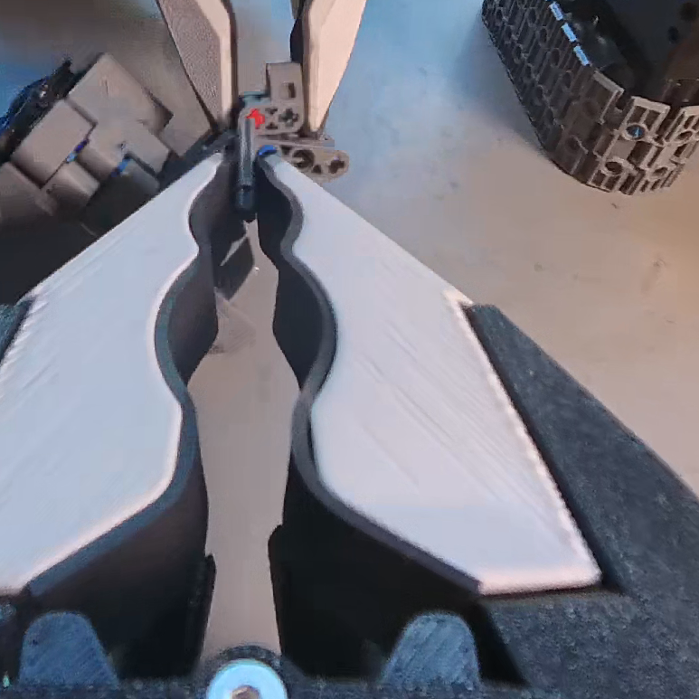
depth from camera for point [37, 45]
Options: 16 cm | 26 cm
26 cm
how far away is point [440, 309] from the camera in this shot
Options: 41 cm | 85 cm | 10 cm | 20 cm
10 cm
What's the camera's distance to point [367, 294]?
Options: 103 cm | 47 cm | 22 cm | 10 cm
10 cm
